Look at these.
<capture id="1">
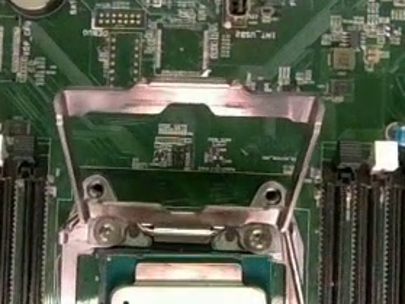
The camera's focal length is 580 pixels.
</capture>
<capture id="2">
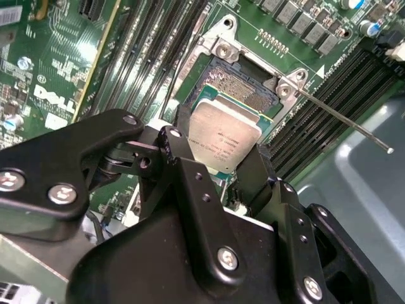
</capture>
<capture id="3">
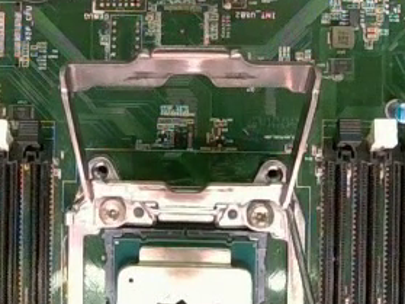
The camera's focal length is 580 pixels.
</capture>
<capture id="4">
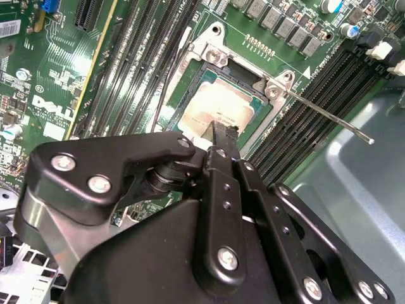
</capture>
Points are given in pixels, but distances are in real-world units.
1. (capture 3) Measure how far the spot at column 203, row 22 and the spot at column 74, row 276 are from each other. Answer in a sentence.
I'd say 3.6 inches.
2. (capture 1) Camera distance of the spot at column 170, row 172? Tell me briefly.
Maybe 7.3 inches.
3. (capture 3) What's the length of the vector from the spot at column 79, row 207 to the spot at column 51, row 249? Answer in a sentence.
I'd say 0.7 inches.
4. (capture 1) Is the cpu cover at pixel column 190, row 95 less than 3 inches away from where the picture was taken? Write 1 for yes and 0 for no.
0
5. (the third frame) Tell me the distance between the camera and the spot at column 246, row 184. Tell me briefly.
Approximately 7.3 inches.
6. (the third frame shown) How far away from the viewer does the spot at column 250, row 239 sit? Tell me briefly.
7.3 inches.
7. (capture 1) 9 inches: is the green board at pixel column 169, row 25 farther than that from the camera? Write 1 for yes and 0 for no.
0
